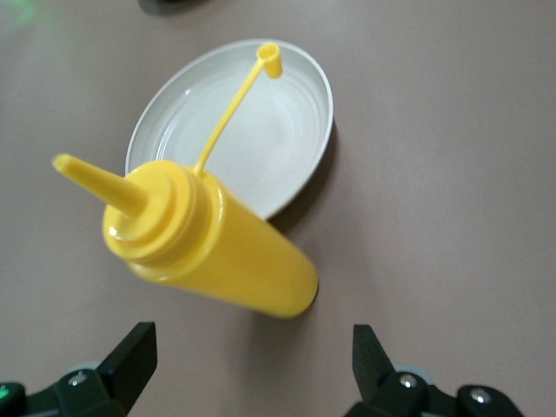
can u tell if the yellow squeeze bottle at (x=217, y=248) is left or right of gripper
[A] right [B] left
B
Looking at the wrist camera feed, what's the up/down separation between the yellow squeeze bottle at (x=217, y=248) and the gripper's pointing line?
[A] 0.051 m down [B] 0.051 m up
B
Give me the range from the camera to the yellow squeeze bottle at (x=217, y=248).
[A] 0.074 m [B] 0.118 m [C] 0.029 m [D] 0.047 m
B
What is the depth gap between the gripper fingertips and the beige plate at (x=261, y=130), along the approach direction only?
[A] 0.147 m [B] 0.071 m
A
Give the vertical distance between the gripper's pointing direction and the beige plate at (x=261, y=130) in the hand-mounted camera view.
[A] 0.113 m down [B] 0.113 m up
B
